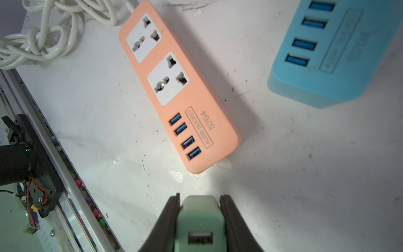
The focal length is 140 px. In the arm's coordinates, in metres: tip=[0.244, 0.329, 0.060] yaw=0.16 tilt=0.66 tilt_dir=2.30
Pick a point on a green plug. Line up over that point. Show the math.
Green plug: pixel (201, 217)
Going straight down, the gripper lands at: (199, 203)
Offset right in the picture ≈ 0.010 m
Offset up in the picture ≈ 0.004 m
Picture right, in the arm's axes = (cos(yaw), sin(yaw)) = (cos(0.16), sin(0.16)) = (0.987, 0.159)
Picture up, in the arm's axes = (-sin(yaw), cos(yaw)) = (-0.159, 0.987)
Move = offset right × picture right + offset up × picture up = 0.010 × (0.987, 0.159) + 0.004 × (-0.159, 0.987) = (0.009, 0.006) m
Target = tip + move = (0.244, 0.329) + (0.009, 0.006) = (0.253, 0.335) m
Distance to move = √(0.009² + 0.006²) = 0.011 m
Lined up already (within 0.02 m)? 0.011 < 0.02, so yes
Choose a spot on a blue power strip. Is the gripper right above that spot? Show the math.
Blue power strip: pixel (338, 54)
Going straight down, the gripper lands at: (199, 203)
Offset right in the picture ≈ 0.081 m
Offset up in the picture ≈ 0.086 m
Picture right, in the arm's axes = (cos(yaw), sin(yaw)) = (cos(0.16), sin(0.16)) = (0.987, 0.159)
Picture up, in the arm's axes = (-sin(yaw), cos(yaw)) = (-0.159, 0.987)
Move = offset right × picture right + offset up × picture up = 0.081 × (0.987, 0.159) + 0.086 × (-0.159, 0.987) = (0.066, 0.098) m
Target = tip + move = (0.244, 0.329) + (0.066, 0.098) = (0.310, 0.427) m
Distance to move = √(0.066² + 0.098²) = 0.118 m
Lined up (within 0.02 m)? 0.118 ≥ 0.02, so no
